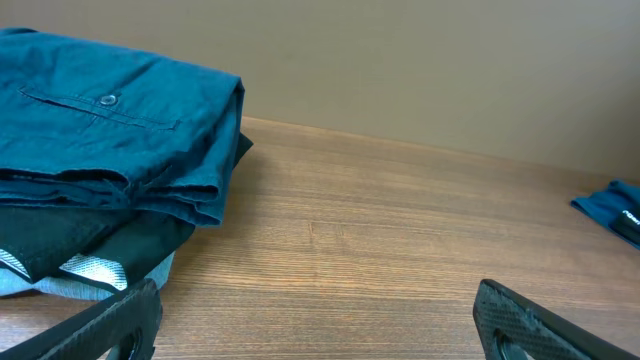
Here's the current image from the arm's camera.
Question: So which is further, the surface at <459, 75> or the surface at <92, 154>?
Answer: surface at <459, 75>

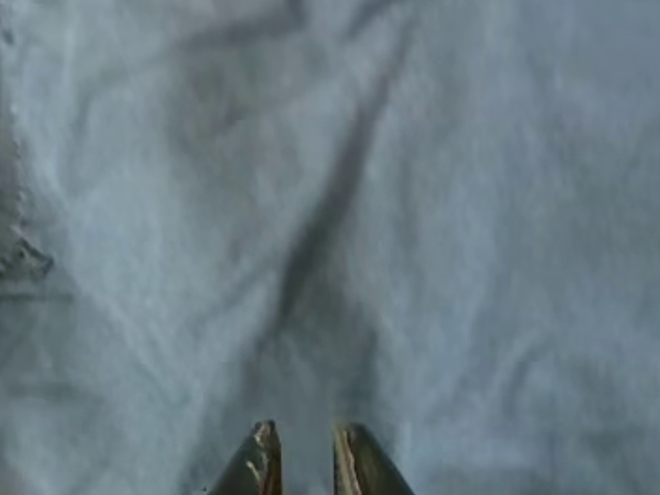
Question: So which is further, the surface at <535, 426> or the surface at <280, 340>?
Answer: surface at <280, 340>

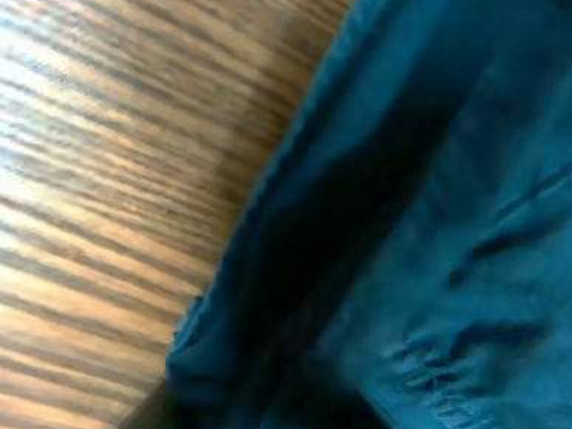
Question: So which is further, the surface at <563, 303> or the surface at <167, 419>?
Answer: surface at <563, 303>

